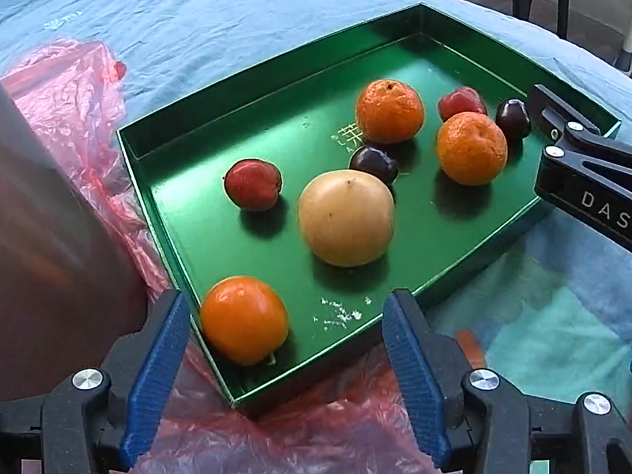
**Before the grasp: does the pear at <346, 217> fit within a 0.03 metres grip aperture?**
nope

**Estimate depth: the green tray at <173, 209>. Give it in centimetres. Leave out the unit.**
27.0

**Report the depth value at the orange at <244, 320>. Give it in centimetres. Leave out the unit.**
17.5

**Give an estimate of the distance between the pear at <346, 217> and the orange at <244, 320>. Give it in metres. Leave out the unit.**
0.069

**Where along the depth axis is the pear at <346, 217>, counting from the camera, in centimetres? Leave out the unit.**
19.9

